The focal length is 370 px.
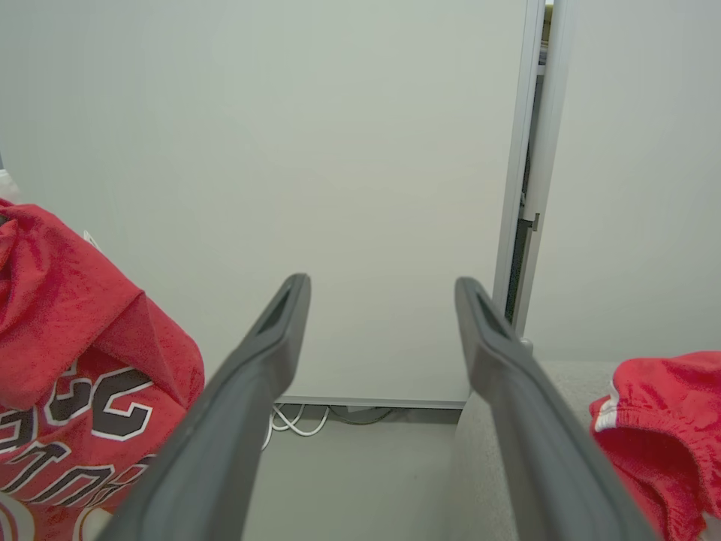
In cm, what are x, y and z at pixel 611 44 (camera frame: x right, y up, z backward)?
(40.3, 36.4, -54.9)

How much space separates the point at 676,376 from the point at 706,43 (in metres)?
0.598

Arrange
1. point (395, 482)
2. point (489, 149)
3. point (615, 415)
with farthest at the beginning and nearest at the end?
point (395, 482) > point (489, 149) > point (615, 415)

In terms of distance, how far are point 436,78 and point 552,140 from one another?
8.91 inches

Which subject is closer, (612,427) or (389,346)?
(612,427)

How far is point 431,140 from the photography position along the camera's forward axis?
0.634 metres

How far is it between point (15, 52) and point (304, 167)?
549mm

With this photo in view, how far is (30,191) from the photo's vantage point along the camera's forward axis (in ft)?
2.399

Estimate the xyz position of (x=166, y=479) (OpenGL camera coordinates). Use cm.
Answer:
(-2.9, -3.2, -5.7)

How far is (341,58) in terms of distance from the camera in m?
0.607

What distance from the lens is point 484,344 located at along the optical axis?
81 mm

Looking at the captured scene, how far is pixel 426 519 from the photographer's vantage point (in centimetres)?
63.4

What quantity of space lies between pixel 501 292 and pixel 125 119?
76.4cm

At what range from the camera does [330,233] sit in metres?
0.706

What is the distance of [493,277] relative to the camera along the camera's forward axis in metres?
0.705

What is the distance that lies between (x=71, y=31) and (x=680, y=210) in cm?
111.8

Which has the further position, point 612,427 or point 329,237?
point 329,237

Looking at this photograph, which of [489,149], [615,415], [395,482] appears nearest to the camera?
[615,415]

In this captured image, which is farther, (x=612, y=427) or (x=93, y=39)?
(x=93, y=39)

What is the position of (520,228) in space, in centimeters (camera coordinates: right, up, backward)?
(30.2, 8.0, -67.7)

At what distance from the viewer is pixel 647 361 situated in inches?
11.78

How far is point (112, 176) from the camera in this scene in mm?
708

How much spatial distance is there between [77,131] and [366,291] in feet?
1.995
